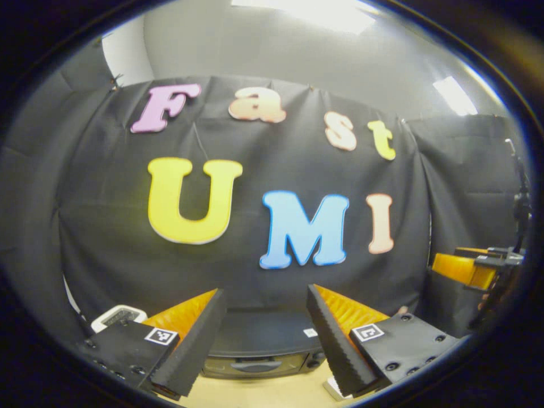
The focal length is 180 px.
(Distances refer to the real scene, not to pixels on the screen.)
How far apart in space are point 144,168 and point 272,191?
0.514m

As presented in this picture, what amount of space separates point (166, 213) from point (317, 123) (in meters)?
0.767

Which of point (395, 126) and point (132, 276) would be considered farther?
point (395, 126)

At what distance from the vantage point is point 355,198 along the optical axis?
747mm

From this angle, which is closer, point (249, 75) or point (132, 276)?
point (132, 276)

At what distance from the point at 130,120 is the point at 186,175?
46.3 centimetres

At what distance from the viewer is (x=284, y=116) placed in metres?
0.728

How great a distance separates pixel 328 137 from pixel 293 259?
622 mm

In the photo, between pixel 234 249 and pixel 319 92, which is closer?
pixel 234 249

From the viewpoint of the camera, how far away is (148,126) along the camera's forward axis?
1.889 ft

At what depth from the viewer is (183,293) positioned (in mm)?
556

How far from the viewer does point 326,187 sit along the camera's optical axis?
28.46 inches

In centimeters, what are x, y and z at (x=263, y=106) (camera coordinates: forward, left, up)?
(71.5, 3.2, 50.7)

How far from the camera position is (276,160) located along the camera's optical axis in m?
0.688

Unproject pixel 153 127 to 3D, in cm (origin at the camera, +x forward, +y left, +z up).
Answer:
(58.2, 49.3, 37.8)

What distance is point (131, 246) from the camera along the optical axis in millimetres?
518

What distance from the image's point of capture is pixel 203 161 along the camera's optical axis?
0.620 meters
